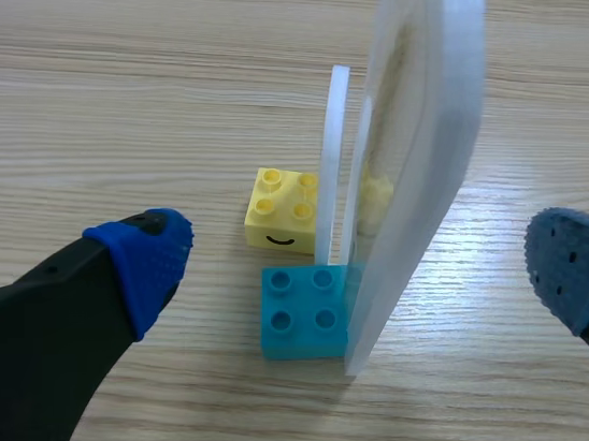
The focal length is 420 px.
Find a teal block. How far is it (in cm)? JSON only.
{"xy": [304, 322], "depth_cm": 15.1}
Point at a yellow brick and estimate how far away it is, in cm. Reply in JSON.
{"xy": [281, 215], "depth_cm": 17.7}
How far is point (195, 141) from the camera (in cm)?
22.5
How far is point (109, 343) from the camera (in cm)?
8.4
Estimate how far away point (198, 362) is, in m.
0.163
